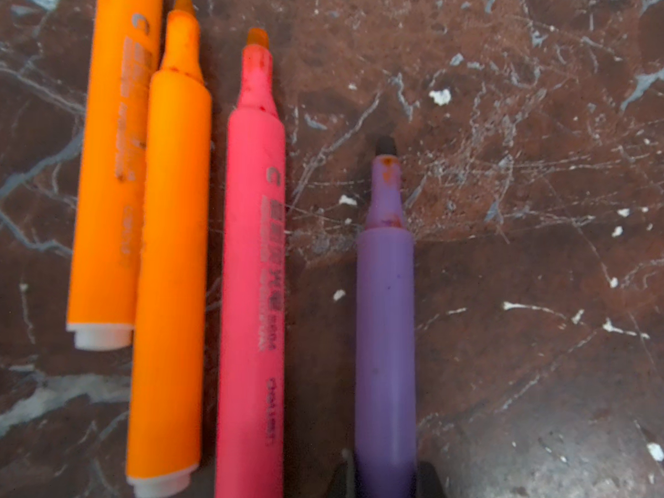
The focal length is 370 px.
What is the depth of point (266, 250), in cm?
9.3
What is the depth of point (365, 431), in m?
0.086
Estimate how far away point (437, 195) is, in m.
0.110
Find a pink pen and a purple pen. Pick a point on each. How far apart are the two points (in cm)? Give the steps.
Pink pen: at (251, 317), depth: about 8.9 cm
Purple pen: at (384, 346), depth: about 8.8 cm
Difference in the image plane: about 3.2 cm
Depth difference = 8.9 - 8.8 = 0.1 cm
Distance = sqrt(difference in the image plane^2 + depth difference^2) = sqrt(3.2^2 + 0.1^2) = 3.2 cm
